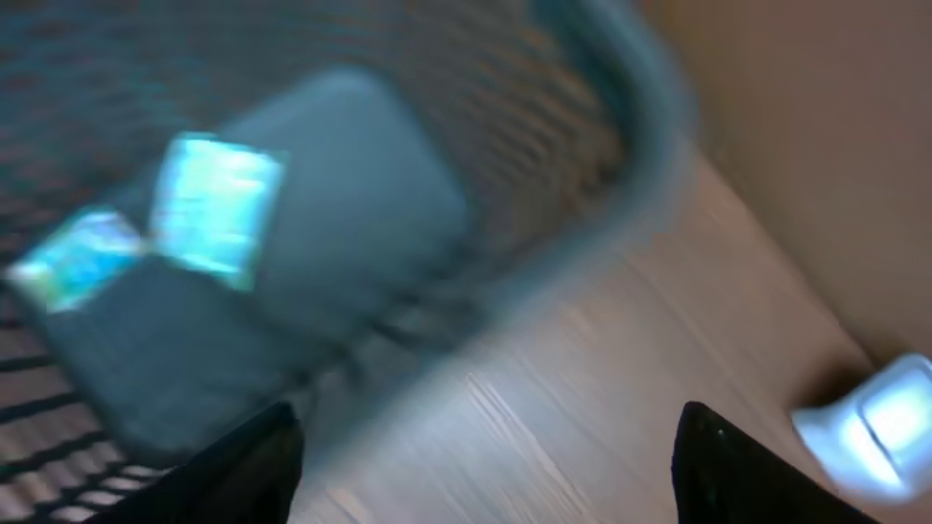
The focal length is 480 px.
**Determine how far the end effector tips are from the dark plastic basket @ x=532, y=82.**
approximately 25.5 cm

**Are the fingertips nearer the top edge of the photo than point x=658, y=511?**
yes

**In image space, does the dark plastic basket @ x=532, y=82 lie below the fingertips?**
no

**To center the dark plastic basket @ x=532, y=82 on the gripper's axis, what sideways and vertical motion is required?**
right by 4.1 cm and up by 4.4 cm

